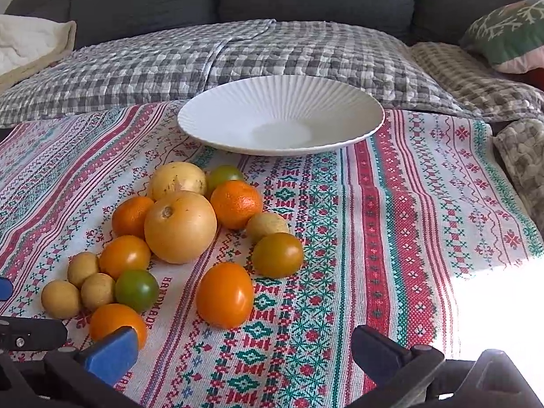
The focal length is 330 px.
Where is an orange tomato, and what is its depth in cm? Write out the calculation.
Location: (225, 294)
Endpoints: (224, 262), (224, 329)
Apparent size = 329 − 262 = 67 px
Actual size ≈ 3.8 cm
Distance from the camera = focal length × actual size ÷ apparent size = 330 × 3.8 ÷ 67 = 18.7 cm
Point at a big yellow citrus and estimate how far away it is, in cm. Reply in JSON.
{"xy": [181, 226], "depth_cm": 20.5}
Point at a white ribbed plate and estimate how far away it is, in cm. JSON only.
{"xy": [281, 114], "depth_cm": 36.3}
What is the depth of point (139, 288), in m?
0.190
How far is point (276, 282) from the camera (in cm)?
20.5
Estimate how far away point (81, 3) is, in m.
0.826
